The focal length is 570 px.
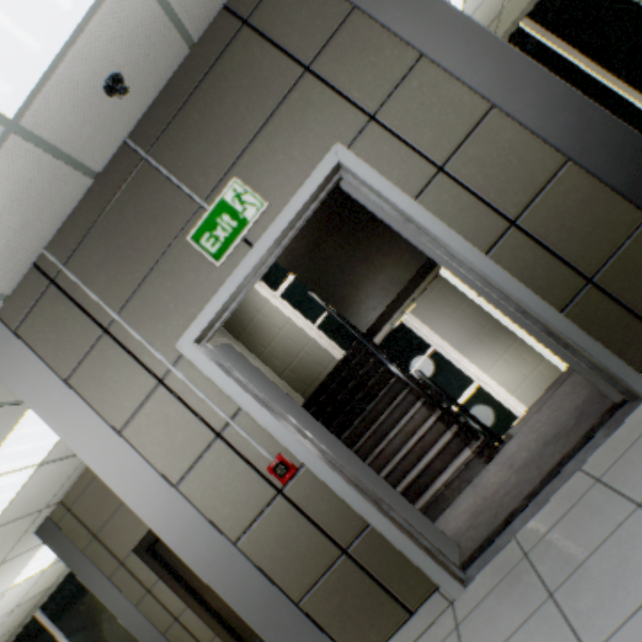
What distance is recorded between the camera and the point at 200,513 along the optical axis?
3.33 m

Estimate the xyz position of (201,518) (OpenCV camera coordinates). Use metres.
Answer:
(-0.73, 1.20, 3.32)

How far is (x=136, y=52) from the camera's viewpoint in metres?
3.22

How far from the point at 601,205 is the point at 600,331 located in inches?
26.4

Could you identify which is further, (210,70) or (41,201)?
(210,70)

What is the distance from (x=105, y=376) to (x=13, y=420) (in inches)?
75.3

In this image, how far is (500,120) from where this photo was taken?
3.29 meters

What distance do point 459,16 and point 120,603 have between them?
7255 mm

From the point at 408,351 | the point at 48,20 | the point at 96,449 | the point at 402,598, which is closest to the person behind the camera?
the point at 48,20

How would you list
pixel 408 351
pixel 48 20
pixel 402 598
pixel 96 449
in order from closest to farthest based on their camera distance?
pixel 48 20, pixel 402 598, pixel 96 449, pixel 408 351

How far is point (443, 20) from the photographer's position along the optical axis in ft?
11.0

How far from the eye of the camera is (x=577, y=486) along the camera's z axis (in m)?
2.93

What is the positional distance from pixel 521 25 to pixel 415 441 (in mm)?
7564

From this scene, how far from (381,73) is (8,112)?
202cm

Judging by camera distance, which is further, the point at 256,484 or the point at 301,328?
the point at 301,328

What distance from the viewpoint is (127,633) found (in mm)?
9859

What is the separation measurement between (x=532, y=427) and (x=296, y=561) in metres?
2.23

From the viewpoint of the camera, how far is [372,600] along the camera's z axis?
3.17 m

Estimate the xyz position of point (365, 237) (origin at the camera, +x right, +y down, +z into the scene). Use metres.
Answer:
(0.48, -0.93, 6.68)

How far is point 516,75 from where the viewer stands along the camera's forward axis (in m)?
3.27

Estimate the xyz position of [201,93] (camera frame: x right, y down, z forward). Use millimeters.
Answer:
(-747, -1385, 3561)

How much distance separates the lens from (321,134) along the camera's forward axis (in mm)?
3430

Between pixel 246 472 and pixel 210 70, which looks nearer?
pixel 246 472
